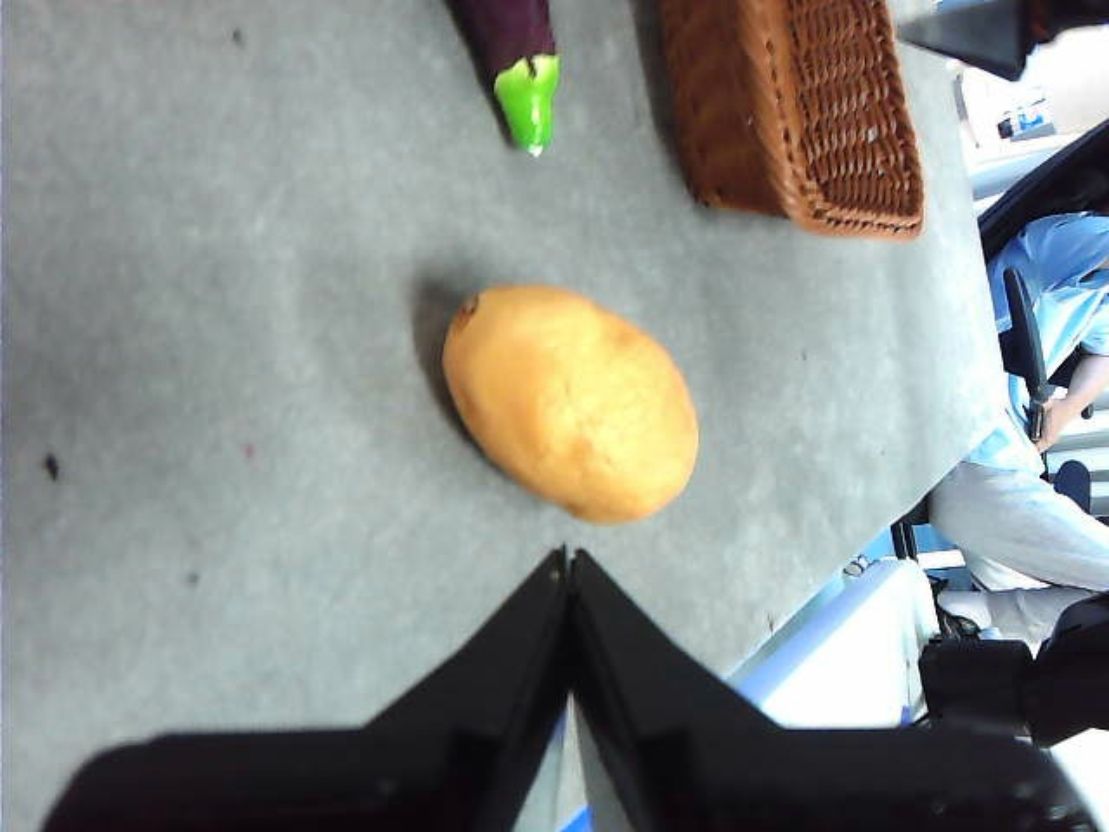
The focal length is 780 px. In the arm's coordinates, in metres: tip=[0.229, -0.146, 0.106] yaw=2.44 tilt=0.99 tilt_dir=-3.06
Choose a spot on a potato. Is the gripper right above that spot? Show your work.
Potato: pixel (572, 404)
Going straight down, the gripper lands at: (275, 598)
Offset right in the picture ≈ 0.058 m
Offset up in the picture ≈ 0.053 m
Picture right, in the arm's axes = (cos(yaw), sin(yaw)) = (cos(2.44), sin(2.44)) = (-0.764, 0.645)
Picture up, in the arm's axes = (-sin(yaw), cos(yaw)) = (-0.645, -0.764)
Move = offset right × picture right + offset up × picture up = 0.058 × (-0.764, 0.645) + 0.053 × (-0.645, -0.764) = (-0.078, -0.003) m
New position = tip + move = (0.229, -0.146) + (-0.078, -0.003) = (0.151, -0.149) m
Distance to move = √((-0.078)² + (-0.003)²) = 0.078 m
Lined up (within 0.02 m)? 0.078 ≥ 0.02, so no
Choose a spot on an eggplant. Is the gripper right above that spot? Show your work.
Eggplant: pixel (517, 59)
Going straight down, the gripper lands at: (275, 598)
Offset right in the picture ≈ 0.055 m
Offset up in the picture ≈ 0.179 m
Picture right, in the arm's axes = (cos(yaw), sin(yaw)) = (cos(2.44), sin(2.44)) = (-0.764, 0.645)
Picture up, in the arm's axes = (-sin(yaw), cos(yaw)) = (-0.645, -0.764)
Move = offset right × picture right + offset up × picture up = 0.055 × (-0.764, 0.645) + 0.179 × (-0.645, -0.764) = (-0.157, -0.101) m
New position = tip + move = (0.229, -0.146) + (-0.157, -0.101) = (0.072, -0.247) m
Distance to move = √((-0.157)² + (-0.101)²) = 0.187 m
Lined up (within 0.02 m)? 0.187 ≥ 0.02, so no
